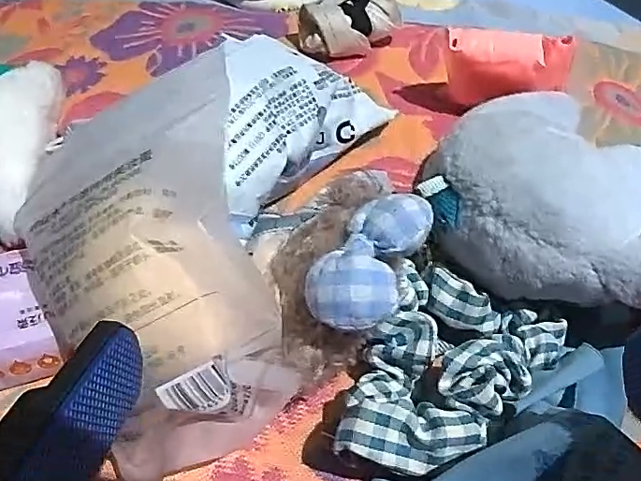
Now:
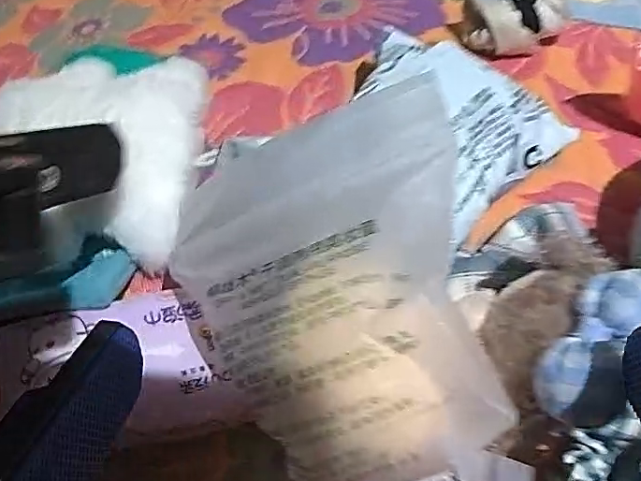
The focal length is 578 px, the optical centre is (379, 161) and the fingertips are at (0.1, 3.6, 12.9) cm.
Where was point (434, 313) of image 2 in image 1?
[203, 228]
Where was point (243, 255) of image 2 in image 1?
[59, 196]
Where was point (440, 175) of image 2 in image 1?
[213, 117]
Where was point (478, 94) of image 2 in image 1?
[280, 70]
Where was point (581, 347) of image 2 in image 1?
[343, 255]
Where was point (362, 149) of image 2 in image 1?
[159, 106]
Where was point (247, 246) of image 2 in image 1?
[63, 190]
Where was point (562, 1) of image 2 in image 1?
[393, 5]
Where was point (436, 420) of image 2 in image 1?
[196, 314]
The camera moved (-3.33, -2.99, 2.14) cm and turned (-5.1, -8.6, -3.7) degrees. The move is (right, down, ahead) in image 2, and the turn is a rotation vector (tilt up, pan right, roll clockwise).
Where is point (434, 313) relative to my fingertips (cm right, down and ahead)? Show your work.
Same point in image 1: (203, 228)
Lens distortion: small
Corrected for the turn = (203, 228) rotated by (5.1, 8.6, 3.7) degrees = (293, 167)
Shift in y = 167 - 313 = -146 px
Pixels from centre = 167 - 161 = 6 px
Depth = (focal length * move down - pixels from centre * move ahead) / shift = (578 * (-2.99) - 6 * 2.14) / (-146) = (-1728.22 - 12.84) / (-146) = -1741.06 / (-146) = 11.9 cm
Right of the camera = (x - centre x) * depth / focal length = (434 - 379) * 11.9 / 578 = 1.1 cm
Down from the camera = (y - centre y) * depth / focal length = (313 - 161) * 11.9 / 578 = 3.1 cm
From the fingertips = (right, down, depth) - fingertips = (1.1, 3.1, 11.9) - (0.1, 3.6, 12.9) = (1.0, -0.5, -1.0) cm
Is that point where the fingertips would close? yes
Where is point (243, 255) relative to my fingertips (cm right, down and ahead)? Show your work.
Same point in image 1: (59, 196)
Lens distortion: significant, but it mostly cancels in the depth
Corrected for the turn = (59, 196) rotated by (5.1, 8.6, 3.7) degrees = (164, 127)
Shift in y = 127 - 255 = -128 px
Pixels from centre = 127 - 161 = -34 px
Depth = (focal length * move down - pixels from centre * move ahead) / shift = (578 * (-2.99) - (-34) * 2.14) / (-128) = (-1728.22 - (-72.76)) / (-128) = -1655.46 / (-128) = 12.9 cm
Right of the camera = (x - centre x) * depth / focal length = (243 - 379) * 12.9 / 578 = -3.0 cm
Down from the camera = (y - centre y) * depth / focal length = (255 - 161) * 12.9 / 578 = 2.1 cm
From the fingertips = (right, down, depth) - fingertips = (-3.0, 2.1, 12.9) - (0.1, 3.6, 12.9) = (-3.1, -1.5, 0.0) cm
Is that point where the fingertips would close? maybe
